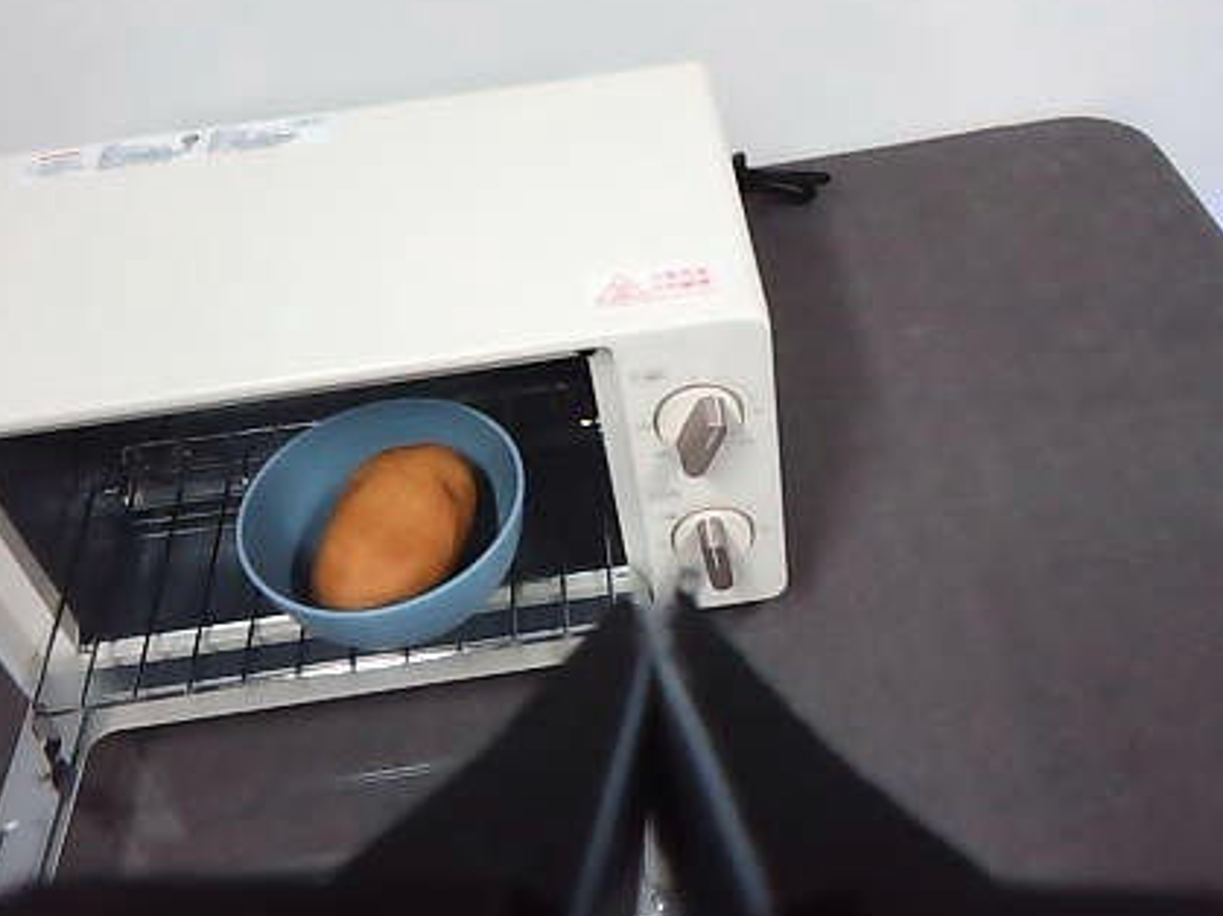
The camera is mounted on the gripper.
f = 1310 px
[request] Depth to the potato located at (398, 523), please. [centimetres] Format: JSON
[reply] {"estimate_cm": 54.7}
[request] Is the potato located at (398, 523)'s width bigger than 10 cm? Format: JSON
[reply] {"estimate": false}
